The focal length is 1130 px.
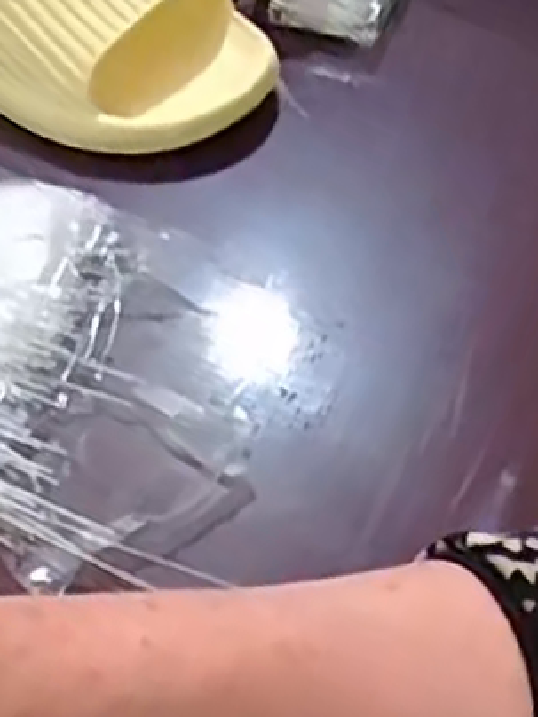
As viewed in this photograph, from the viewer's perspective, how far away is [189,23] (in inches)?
21.17

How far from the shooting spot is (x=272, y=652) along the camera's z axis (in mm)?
265

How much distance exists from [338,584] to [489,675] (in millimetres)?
46

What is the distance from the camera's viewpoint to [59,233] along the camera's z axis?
0.433 metres

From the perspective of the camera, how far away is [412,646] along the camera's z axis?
28.2 cm

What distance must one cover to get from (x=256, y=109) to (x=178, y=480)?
0.200 m

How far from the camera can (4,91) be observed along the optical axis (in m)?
0.491

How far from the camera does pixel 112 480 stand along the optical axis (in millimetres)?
394

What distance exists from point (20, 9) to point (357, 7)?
152 millimetres

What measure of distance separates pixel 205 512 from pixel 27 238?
12.6 centimetres

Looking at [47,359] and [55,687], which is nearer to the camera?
[55,687]

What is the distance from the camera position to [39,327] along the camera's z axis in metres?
0.415

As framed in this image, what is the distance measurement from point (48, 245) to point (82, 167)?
0.070 meters

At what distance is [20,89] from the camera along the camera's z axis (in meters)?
0.485

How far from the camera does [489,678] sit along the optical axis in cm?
28.0

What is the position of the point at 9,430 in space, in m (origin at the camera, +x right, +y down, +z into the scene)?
(-0.090, 0.025, 0.395)

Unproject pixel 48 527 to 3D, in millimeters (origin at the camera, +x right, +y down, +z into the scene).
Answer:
(-73, 56, 374)

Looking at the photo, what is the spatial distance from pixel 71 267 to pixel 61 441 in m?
0.069

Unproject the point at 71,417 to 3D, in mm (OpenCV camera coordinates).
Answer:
(-70, 22, 405)
